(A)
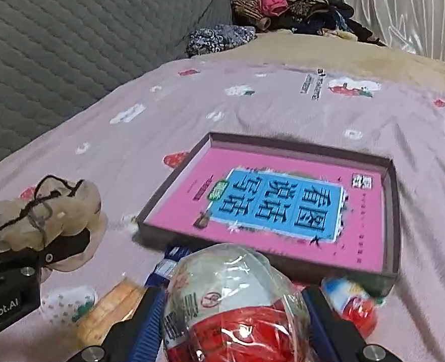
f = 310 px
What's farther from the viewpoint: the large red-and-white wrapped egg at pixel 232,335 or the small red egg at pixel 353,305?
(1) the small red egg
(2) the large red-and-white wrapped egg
(1) the small red egg
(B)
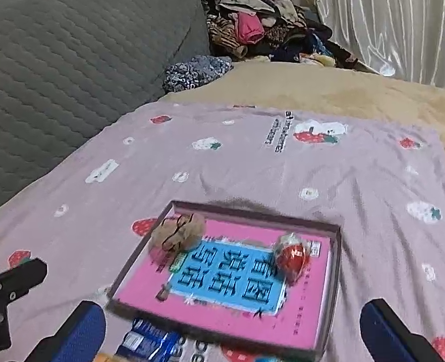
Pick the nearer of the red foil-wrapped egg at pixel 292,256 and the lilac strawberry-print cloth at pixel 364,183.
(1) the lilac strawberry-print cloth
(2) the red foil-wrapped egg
(2) the red foil-wrapped egg
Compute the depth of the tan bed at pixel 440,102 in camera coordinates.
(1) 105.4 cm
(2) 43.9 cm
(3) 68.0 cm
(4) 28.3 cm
(1) 105.4 cm
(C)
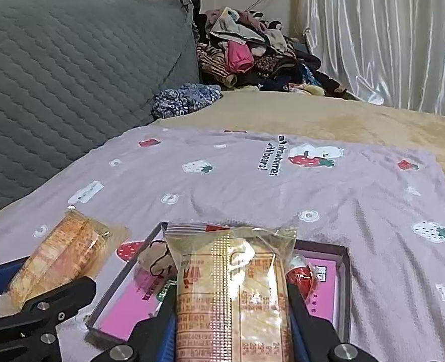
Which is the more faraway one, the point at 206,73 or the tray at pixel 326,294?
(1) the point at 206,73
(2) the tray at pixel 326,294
(1) the point at 206,73
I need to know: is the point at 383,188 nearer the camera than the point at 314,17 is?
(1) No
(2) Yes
(2) Yes
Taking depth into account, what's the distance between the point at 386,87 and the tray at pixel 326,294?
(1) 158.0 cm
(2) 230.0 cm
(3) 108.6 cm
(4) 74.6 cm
(2) 230.0 cm
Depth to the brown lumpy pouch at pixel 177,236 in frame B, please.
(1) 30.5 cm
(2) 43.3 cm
(2) 43.3 cm
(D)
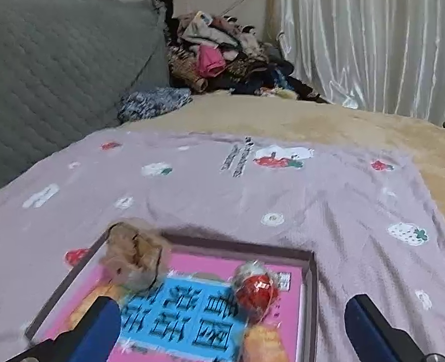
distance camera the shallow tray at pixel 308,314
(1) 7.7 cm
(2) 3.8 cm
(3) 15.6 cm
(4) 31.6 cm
(4) 31.6 cm
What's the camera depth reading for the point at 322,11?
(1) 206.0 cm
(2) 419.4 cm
(1) 206.0 cm
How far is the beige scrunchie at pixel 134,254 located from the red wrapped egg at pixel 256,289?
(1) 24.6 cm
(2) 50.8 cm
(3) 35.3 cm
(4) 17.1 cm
(4) 17.1 cm
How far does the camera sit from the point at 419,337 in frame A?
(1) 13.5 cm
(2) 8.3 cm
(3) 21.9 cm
(3) 21.9 cm
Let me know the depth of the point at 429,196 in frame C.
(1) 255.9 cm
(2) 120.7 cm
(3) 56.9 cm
(3) 56.9 cm
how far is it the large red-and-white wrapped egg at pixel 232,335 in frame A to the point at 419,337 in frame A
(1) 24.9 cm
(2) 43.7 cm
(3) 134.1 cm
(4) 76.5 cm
(1) 24.9 cm
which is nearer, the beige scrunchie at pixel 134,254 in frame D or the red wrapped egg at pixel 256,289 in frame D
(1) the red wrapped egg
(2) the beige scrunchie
(1) the red wrapped egg
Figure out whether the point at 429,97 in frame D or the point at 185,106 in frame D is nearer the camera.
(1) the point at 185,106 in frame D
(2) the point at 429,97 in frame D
(1) the point at 185,106 in frame D
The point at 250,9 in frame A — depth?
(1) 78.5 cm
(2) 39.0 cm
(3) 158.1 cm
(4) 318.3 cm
(3) 158.1 cm
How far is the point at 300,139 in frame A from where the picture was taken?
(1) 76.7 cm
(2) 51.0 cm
(2) 51.0 cm
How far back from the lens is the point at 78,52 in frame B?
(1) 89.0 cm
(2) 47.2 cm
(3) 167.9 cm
(1) 89.0 cm
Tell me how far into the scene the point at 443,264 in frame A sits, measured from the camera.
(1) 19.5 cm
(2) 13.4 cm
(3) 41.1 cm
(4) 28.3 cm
(4) 28.3 cm
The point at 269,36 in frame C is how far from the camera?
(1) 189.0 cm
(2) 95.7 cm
(1) 189.0 cm
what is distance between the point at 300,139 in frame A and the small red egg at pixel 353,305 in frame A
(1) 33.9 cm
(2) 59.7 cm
(1) 33.9 cm
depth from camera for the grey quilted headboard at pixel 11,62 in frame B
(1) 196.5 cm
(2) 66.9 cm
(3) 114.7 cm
(2) 66.9 cm
